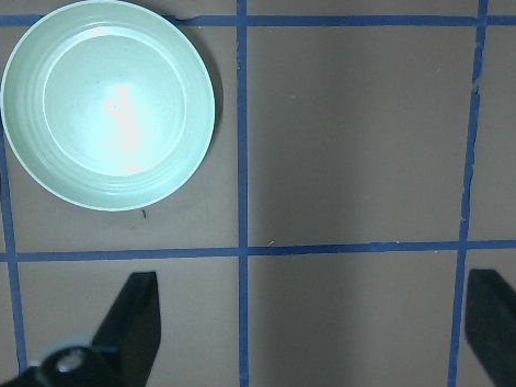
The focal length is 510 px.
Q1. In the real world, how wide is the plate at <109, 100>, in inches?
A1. 7.7 inches

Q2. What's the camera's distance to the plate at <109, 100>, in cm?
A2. 49.3 centimeters

